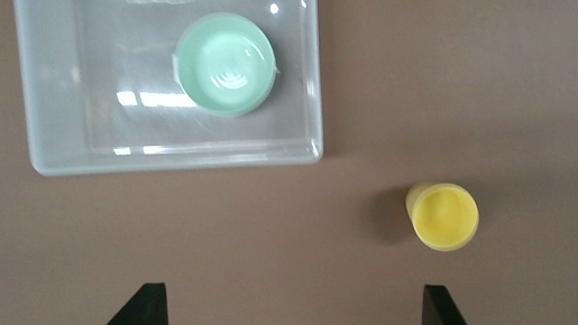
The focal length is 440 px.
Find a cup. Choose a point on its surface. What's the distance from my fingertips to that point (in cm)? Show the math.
Where the fingertips would meet: pixel (294, 311), depth ≈ 16.4 cm
Cup: pixel (442, 210), depth ≈ 54.2 cm
Forward = object depth - fingertip depth = 54.2 - 16.4 = 37.8 cm
Right of the fingertips ≈ 16.1 cm
Down from the fingertips ≈ 1.6 cm
Total distance = √(forward² + right² + down²) = √(37.8² + 16.1² + 1.6²) = 41.1 cm
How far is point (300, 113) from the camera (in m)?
0.574
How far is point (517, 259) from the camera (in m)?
0.599
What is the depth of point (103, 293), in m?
0.587
